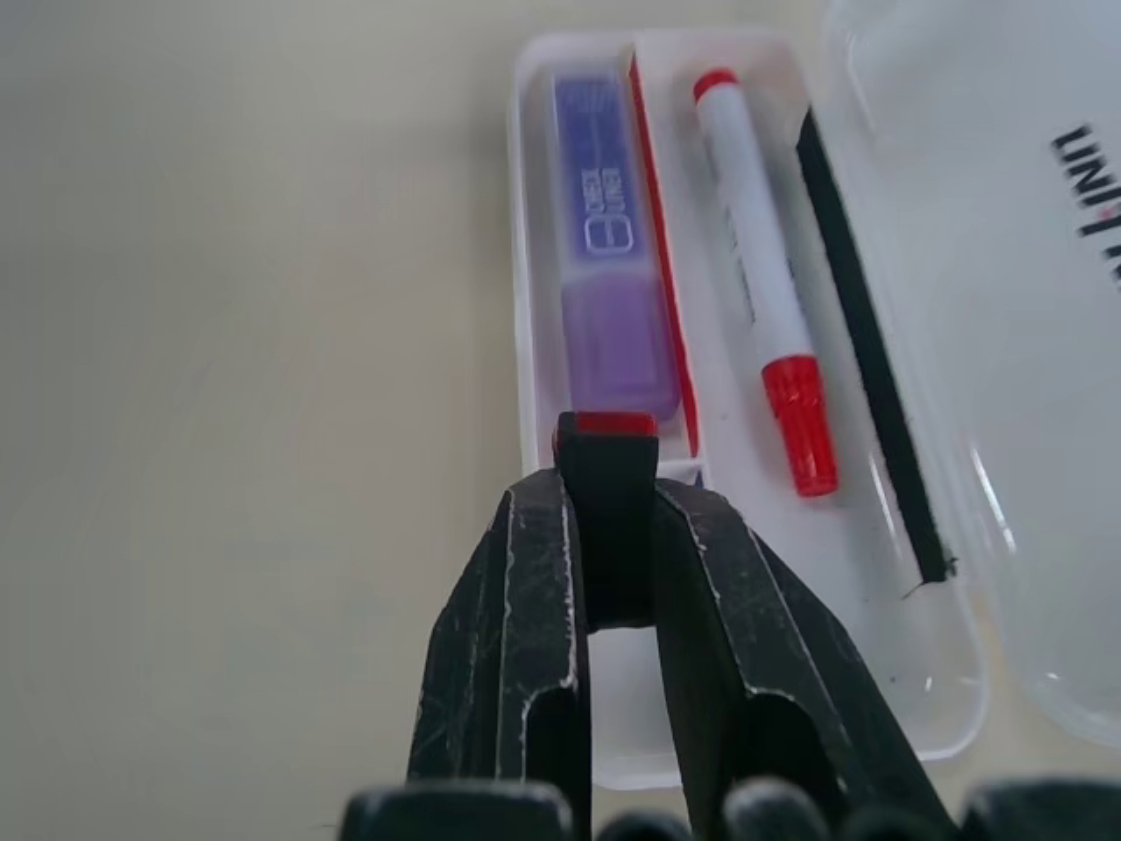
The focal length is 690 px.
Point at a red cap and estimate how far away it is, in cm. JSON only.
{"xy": [792, 377], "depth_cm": 16.3}
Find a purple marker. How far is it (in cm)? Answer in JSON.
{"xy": [613, 305], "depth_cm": 17.4}
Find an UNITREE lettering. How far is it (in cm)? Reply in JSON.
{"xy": [1088, 179], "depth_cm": 14.3}
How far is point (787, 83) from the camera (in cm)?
21.2
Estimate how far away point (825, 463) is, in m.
0.156
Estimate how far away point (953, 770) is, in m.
0.137
